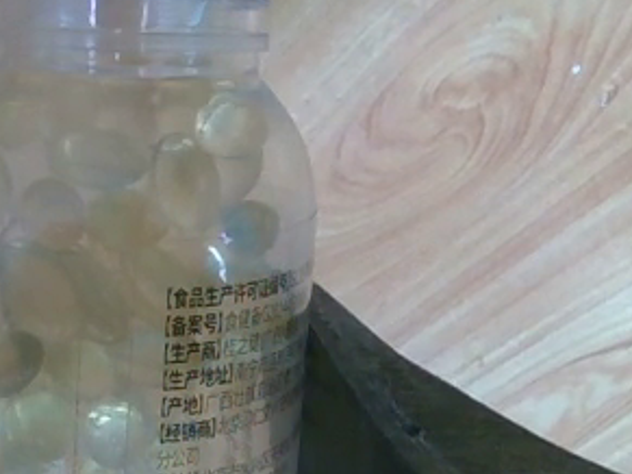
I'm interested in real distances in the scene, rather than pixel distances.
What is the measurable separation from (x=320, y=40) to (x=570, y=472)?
11.0 centimetres

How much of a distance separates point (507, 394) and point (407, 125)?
0.083 metres

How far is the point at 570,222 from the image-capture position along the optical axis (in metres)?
0.210

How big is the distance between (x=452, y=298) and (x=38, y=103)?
14.1cm

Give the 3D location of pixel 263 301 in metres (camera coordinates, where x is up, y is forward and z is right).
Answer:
(-0.007, 0.103, -0.006)

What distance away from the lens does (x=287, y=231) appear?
4.17 inches

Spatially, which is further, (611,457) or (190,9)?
(611,457)

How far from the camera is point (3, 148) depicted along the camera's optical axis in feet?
0.310

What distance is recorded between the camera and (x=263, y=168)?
0.103 meters

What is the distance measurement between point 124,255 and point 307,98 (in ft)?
0.311

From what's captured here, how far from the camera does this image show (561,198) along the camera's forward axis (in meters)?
0.206

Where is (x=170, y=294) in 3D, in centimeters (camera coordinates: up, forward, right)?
(-0.6, 9.6, -1.5)

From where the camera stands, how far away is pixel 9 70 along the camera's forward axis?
3.80 inches

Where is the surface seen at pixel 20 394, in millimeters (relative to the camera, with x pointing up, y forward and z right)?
(-17, 97, -31)

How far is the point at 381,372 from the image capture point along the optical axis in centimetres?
10.7

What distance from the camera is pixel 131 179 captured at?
9.4 cm

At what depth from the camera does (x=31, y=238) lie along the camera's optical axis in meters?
0.094

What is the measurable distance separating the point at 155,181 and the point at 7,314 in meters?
0.021
